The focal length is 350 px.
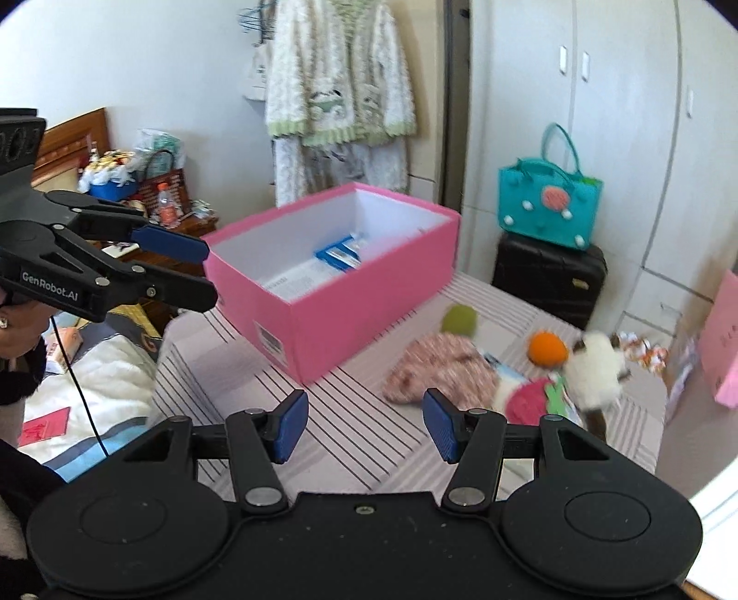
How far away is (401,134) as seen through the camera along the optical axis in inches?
43.26

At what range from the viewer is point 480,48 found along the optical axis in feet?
2.589

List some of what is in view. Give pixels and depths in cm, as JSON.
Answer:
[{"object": "white cardigan", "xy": [342, 69], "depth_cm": 88.1}, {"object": "floral cloth", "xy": [438, 369], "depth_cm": 28.3}, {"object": "pink box", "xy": [351, 319], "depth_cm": 34.5}, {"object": "bed", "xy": [92, 369], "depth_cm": 62.3}]

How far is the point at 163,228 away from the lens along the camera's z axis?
19.8cm

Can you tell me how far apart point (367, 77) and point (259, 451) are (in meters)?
1.233

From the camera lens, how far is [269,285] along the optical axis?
479mm

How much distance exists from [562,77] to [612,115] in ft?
0.607

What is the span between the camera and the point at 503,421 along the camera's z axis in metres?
0.097

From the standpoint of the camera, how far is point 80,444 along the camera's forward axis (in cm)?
46.7

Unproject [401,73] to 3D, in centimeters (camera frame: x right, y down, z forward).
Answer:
(13.2, -86.3, 97.8)

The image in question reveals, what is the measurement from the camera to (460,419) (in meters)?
0.110

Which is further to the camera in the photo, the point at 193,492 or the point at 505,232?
the point at 505,232

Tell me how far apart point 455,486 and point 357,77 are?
1.214m

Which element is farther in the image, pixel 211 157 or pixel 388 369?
pixel 211 157

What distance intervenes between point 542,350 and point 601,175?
0.833 metres

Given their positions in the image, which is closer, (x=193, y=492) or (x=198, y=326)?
(x=193, y=492)

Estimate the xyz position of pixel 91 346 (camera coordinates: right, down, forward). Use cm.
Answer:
(-71.0, 7.0, 68.7)

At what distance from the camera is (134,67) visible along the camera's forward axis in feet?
2.737
